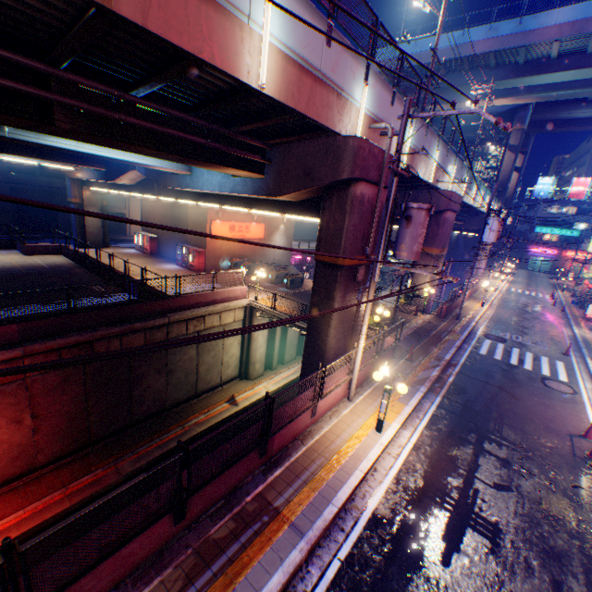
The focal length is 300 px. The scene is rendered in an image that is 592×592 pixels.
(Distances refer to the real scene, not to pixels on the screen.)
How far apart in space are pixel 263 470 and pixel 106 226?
33.7 meters

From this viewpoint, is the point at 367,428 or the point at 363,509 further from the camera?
the point at 367,428

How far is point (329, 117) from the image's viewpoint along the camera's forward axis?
968 cm

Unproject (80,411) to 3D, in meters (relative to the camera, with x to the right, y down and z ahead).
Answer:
(-10.28, 5.48, 14.09)

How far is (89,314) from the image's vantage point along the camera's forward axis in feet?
44.2

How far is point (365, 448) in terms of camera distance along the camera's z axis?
8.95 meters

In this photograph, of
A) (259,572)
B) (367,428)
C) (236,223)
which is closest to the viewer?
(259,572)

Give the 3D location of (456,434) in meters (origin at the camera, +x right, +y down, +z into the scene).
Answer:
(5.63, 4.85, 10.38)

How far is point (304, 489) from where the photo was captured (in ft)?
24.1

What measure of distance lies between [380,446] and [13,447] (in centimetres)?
1491

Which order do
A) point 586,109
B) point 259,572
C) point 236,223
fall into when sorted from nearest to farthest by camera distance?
point 259,572 → point 236,223 → point 586,109

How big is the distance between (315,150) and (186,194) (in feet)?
36.4

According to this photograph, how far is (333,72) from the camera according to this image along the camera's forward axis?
920 cm

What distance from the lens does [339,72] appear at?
943 centimetres

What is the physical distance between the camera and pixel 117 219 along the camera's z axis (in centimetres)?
214

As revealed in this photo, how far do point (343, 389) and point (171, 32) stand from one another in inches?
426

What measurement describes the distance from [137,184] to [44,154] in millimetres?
5450

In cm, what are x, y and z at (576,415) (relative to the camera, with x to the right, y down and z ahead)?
(1178, 503, 1242)

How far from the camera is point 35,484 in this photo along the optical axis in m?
12.9

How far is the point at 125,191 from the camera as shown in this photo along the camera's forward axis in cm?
2398

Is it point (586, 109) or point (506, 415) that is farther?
point (586, 109)

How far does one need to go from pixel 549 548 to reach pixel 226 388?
1784cm

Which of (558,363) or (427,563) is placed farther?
(558,363)
